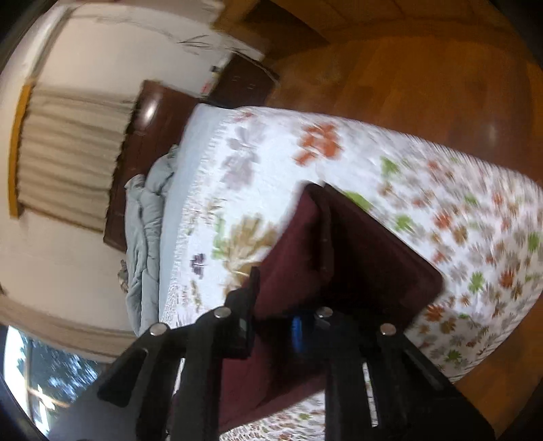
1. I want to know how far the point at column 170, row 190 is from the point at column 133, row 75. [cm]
About 127.4 centimeters
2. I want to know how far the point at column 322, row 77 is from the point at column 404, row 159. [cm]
About 119.0 centimeters
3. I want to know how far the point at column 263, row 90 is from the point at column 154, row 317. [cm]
About 194.1 centimeters
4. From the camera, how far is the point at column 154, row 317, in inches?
About 42.6 inches
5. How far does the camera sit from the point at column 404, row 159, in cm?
About 17.8 centimeters
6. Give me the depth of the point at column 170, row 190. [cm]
About 139.5 centimeters
